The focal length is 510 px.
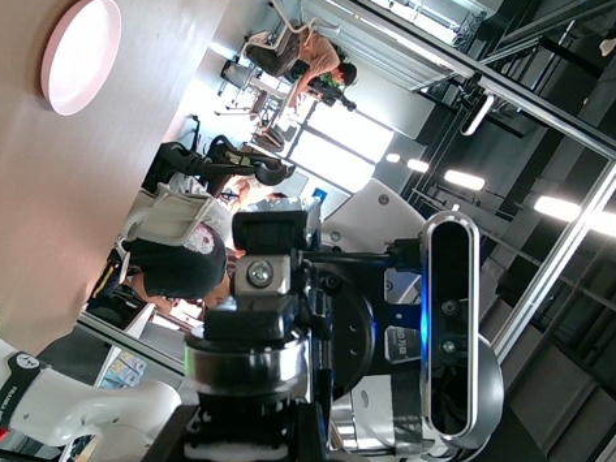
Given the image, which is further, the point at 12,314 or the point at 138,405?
the point at 12,314

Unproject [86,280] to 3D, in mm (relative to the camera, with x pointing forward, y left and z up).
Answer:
(1393, 629, -141)

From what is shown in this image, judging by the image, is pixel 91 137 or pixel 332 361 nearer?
pixel 332 361

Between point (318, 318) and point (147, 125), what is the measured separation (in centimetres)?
112.0

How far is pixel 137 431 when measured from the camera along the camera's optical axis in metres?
0.85

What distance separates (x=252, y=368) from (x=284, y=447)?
2.5 centimetres

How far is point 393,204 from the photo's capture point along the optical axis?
30.1cm

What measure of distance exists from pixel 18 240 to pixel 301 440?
886mm

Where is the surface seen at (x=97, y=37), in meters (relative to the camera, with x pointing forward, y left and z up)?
(0.740, 0.316, 0.291)

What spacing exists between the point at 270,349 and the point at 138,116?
1080 millimetres

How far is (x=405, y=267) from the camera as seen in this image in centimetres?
26.5

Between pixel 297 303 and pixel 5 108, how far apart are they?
0.62m

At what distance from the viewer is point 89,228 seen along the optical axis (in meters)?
1.19

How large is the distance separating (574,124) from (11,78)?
123.1 cm

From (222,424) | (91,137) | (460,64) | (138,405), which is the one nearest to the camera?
(222,424)

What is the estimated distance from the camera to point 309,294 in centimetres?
19.9

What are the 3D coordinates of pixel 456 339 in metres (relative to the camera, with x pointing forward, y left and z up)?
(0.255, -0.074, -0.054)

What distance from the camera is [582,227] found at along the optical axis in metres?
1.39

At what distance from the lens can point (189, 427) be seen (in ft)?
0.50

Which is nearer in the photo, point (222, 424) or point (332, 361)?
point (222, 424)

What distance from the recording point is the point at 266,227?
0.599 ft

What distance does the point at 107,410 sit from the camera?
2.770ft

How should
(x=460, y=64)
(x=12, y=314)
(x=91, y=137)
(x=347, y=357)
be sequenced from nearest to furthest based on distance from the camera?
(x=347, y=357) → (x=91, y=137) → (x=12, y=314) → (x=460, y=64)
